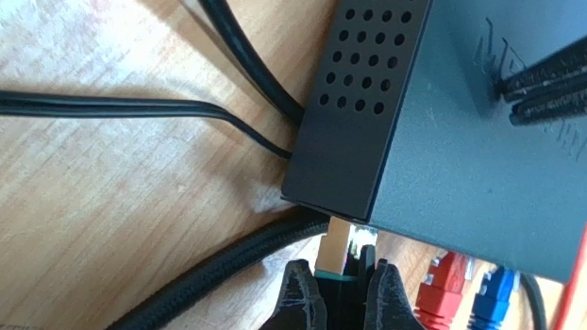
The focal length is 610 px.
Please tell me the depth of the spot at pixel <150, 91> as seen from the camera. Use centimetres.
11.6

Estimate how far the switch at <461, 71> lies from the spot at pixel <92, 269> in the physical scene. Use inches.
3.6

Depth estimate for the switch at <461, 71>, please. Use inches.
5.6

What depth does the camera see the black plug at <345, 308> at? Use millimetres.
109

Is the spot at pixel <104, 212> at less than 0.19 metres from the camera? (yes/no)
yes

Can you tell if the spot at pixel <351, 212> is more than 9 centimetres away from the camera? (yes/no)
yes

